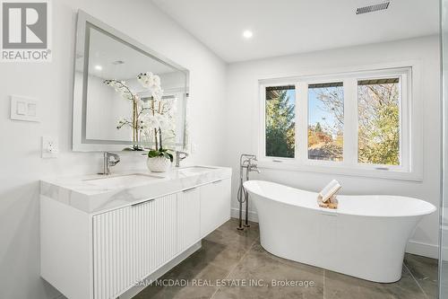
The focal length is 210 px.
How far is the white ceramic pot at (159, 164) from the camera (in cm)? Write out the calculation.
Edge pixels: (146, 164), (171, 164)
Actual size ~ 22.0 cm
Size in pixels = 171 - 146 = 25 px
Depth = focal length * actual size / size in pixels = 210 * 22.0 / 25 = 184.8 cm
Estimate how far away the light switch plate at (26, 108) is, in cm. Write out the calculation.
Edge pixels: (10, 109), (38, 109)
Actual size ~ 16.9 cm
Size in pixels = 38 - 10 = 28 px
Depth = focal length * actual size / size in pixels = 210 * 16.9 / 28 = 126.7 cm
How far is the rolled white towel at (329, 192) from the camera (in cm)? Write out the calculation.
Edge pixels: (319, 200), (338, 182)
Actual size ~ 30.7 cm
Size in pixels = sqrt((338 - 319)**2 + (200 - 182)**2) = 26 px
Depth = focal length * actual size / size in pixels = 210 * 30.7 / 26 = 248.0 cm
